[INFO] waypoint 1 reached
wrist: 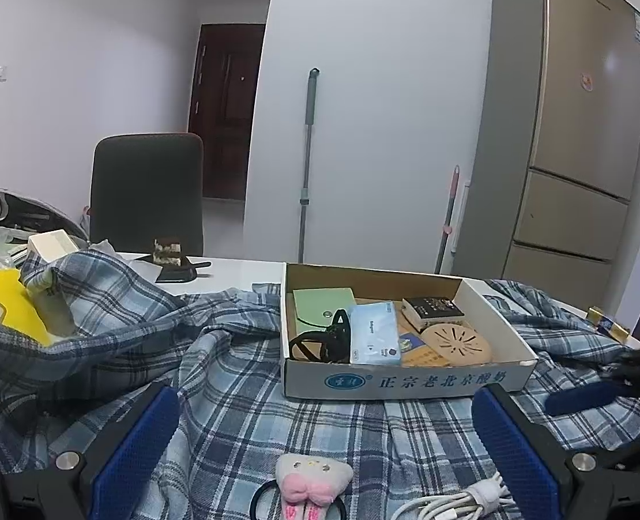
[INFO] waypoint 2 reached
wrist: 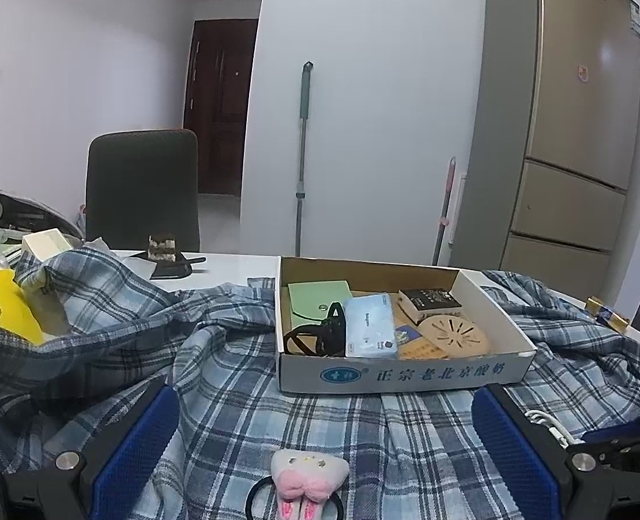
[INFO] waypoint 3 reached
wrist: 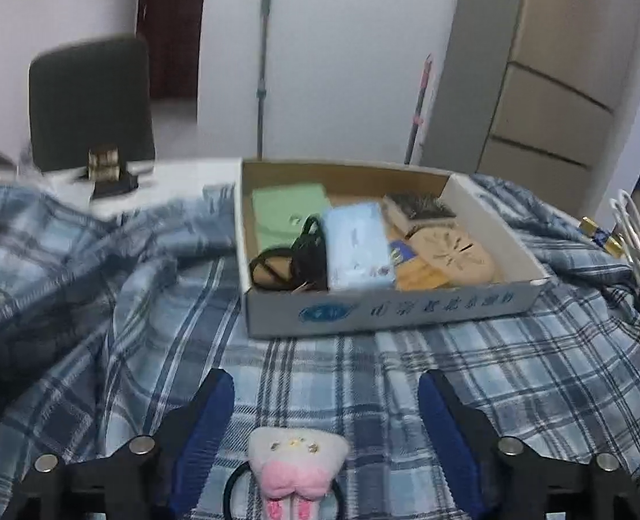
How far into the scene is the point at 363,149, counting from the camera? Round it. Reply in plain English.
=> The photo places the point at 363,149 at a depth of 145 centimetres.
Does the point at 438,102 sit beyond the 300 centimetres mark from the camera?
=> no
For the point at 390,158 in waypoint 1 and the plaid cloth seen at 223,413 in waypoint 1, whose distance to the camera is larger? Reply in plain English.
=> Of the point at 390,158 in waypoint 1 and the plaid cloth seen at 223,413 in waypoint 1, the camera is farther from the point at 390,158 in waypoint 1.
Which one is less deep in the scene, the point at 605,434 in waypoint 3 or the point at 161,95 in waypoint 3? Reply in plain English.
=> Between the point at 605,434 in waypoint 3 and the point at 161,95 in waypoint 3, the lens is nearest to the point at 605,434 in waypoint 3.
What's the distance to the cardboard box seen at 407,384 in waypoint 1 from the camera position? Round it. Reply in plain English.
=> Measured from the camera, the cardboard box seen at 407,384 in waypoint 1 is 27 centimetres away.
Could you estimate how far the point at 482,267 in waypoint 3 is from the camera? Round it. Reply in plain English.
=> The distance between the lens and the point at 482,267 in waypoint 3 is 28 centimetres.
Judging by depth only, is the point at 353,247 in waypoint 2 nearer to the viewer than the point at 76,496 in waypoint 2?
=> no
